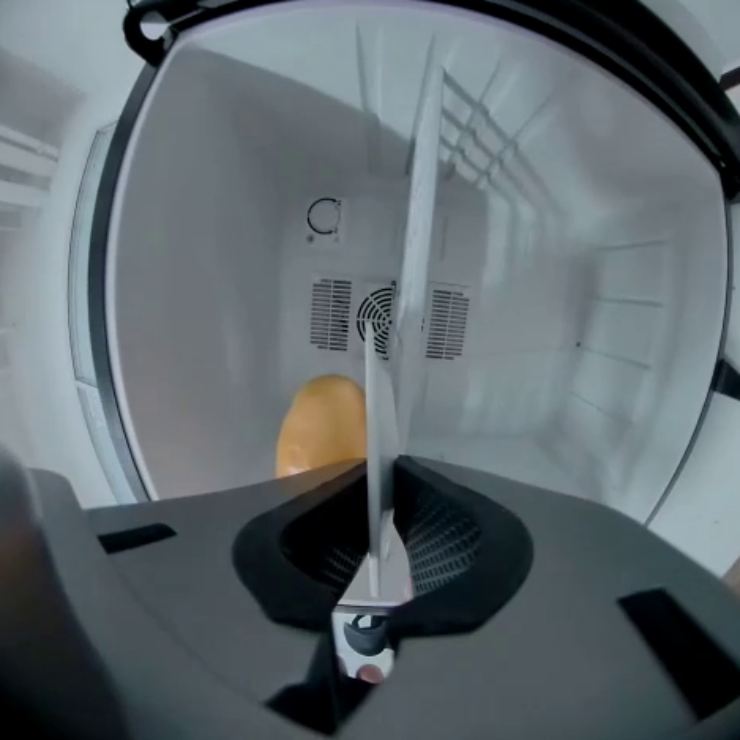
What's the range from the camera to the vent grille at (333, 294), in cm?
27.8 cm
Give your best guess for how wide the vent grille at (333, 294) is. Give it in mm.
47 mm
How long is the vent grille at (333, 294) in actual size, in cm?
8.5 cm
